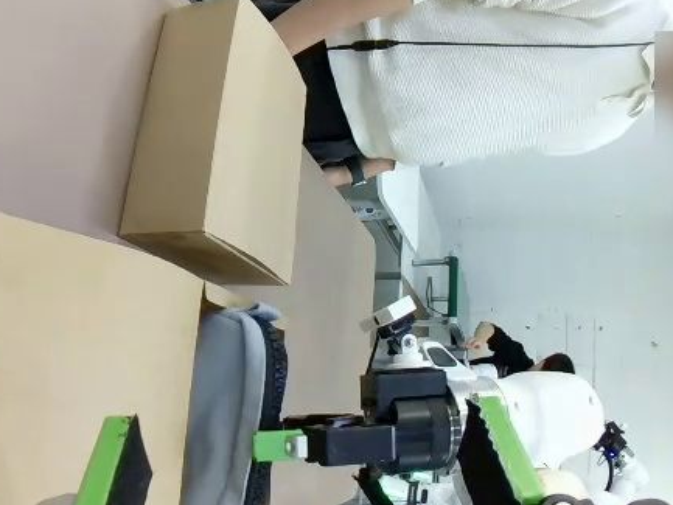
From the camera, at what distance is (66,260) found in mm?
305

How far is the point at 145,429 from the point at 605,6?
803 millimetres

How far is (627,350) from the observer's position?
10.236 ft

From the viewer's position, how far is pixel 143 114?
47.7 cm

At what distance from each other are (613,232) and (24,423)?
3.73 m

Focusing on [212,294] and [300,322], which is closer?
[212,294]

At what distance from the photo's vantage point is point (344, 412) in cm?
107.5

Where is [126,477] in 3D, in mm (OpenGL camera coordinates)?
(-47, -51, -115)

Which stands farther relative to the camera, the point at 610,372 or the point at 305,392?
the point at 610,372

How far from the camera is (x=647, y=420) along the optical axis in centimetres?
292.8

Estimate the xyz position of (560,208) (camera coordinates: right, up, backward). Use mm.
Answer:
(1448, 287, -3449)

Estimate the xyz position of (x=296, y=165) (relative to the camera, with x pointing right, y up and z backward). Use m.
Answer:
(-0.042, 0.094, -0.600)

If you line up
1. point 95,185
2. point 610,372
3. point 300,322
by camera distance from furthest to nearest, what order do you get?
1. point 610,372
2. point 300,322
3. point 95,185

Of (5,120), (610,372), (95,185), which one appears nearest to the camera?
(5,120)

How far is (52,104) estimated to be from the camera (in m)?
0.37

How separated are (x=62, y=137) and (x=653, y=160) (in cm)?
321.6

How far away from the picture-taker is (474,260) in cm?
366.3

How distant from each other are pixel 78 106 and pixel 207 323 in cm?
20.6

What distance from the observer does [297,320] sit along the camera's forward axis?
85.2 cm

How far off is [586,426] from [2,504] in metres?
0.51

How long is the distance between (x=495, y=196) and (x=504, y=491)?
353.9cm

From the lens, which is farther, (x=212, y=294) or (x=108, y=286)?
(x=212, y=294)

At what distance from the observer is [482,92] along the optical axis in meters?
0.82
